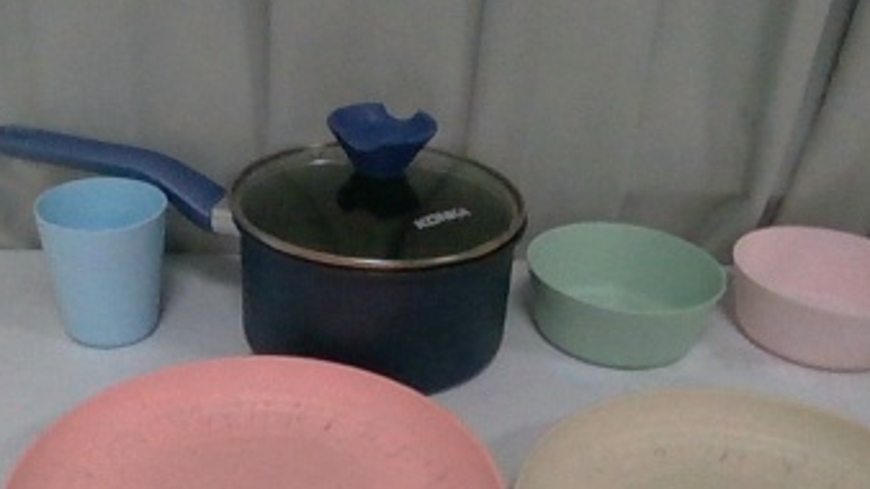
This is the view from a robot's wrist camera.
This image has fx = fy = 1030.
Is the green bowl at x=616, y=268 wider than 2in across? Reply YES or NO.
Answer:
YES
Which direction must the green bowl at x=616, y=268 be moved, horizontally, to be centred in the photograph?
Answer:
left
